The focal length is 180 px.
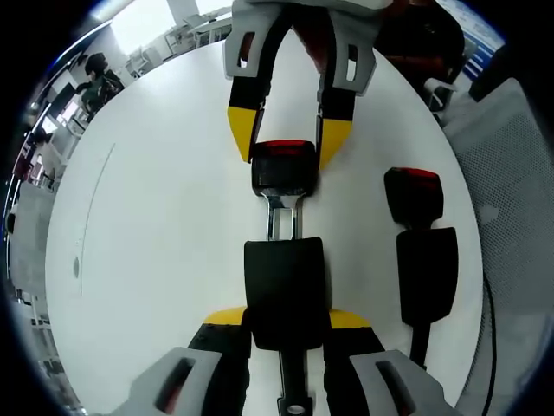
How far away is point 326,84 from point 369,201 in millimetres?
100

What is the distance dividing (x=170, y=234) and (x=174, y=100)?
250 millimetres

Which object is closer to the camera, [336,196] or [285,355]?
[285,355]

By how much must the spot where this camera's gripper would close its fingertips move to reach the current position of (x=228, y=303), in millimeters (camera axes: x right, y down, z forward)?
(-50, 7, 15)

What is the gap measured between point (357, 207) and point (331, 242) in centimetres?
3.7

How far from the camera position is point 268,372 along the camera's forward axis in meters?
0.111

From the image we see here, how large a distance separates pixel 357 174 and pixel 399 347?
16.0 cm

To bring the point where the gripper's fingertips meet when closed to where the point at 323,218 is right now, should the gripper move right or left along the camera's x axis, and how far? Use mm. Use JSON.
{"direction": "right", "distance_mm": 26}

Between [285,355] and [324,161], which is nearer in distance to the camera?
[285,355]

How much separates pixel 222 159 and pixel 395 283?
194 millimetres

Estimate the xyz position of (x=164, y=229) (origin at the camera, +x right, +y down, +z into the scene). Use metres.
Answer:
(-0.120, 0.008, 0.153)

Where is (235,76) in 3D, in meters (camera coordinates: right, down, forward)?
(-0.034, -0.097, 0.091)

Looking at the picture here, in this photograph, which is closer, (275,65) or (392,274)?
(392,274)

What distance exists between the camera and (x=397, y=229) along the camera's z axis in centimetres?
13.7

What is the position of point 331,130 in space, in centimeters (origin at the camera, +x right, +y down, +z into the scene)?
(3.2, -6.4, 11.6)

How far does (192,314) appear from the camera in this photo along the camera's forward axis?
0.422 ft

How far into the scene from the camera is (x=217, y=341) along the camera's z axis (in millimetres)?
64

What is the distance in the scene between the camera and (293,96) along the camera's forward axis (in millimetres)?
192

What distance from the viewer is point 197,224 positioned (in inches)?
5.96

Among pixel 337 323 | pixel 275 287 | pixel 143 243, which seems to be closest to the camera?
pixel 337 323

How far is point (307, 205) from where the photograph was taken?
149 millimetres

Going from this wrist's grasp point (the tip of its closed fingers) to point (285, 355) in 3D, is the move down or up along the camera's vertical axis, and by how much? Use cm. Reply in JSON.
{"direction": "down", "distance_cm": 3.4}

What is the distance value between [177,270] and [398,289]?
191 mm

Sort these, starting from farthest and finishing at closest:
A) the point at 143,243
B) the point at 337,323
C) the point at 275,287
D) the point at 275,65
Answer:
1. the point at 275,65
2. the point at 143,243
3. the point at 275,287
4. the point at 337,323

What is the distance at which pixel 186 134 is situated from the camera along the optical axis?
0.188 m

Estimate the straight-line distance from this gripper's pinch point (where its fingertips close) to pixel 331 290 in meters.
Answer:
0.034

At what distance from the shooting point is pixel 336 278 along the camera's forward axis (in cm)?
13.1
